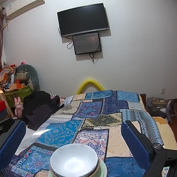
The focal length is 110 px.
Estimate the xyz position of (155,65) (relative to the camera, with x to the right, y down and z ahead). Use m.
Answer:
(1.065, -0.362, 1.540)

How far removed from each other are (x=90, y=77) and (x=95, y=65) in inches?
7.90

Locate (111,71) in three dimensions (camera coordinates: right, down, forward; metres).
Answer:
(0.354, -0.250, 1.677)

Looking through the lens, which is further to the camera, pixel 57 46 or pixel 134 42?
pixel 57 46

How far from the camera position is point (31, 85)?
5.566 ft

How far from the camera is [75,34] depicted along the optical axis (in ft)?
4.985

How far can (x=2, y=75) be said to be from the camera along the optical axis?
154.8 centimetres

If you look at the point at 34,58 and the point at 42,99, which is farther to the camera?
the point at 34,58

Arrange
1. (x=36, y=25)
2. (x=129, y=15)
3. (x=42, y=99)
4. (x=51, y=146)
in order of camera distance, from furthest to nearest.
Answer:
(x=36, y=25)
(x=129, y=15)
(x=42, y=99)
(x=51, y=146)

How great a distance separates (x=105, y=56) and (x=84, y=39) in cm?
38.6

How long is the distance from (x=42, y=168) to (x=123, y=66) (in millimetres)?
1599

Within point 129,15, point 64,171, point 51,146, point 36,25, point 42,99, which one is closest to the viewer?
point 64,171

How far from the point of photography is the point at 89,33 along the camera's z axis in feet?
4.847

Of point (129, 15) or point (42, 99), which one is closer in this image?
point (42, 99)

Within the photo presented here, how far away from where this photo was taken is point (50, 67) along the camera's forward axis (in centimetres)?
177.8

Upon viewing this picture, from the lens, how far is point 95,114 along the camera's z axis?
2.612ft

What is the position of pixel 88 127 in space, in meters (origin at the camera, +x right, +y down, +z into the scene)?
(0.001, 0.210, 0.592)

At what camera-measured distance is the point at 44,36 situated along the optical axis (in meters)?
1.627

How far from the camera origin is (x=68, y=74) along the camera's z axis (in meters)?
1.779

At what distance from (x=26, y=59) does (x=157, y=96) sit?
2.398 m

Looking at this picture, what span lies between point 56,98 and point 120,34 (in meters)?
1.245

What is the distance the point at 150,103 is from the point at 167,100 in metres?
0.275

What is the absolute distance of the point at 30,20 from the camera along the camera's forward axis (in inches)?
61.36
